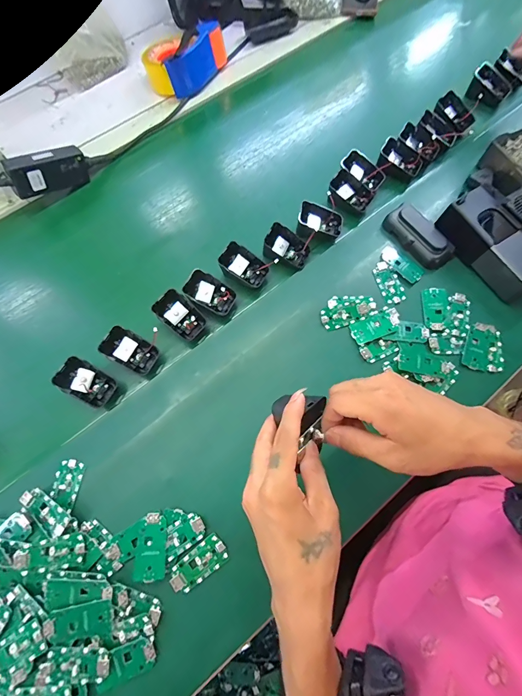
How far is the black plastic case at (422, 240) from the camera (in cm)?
49.2
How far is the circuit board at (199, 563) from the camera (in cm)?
36.6
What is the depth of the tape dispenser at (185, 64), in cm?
63.3
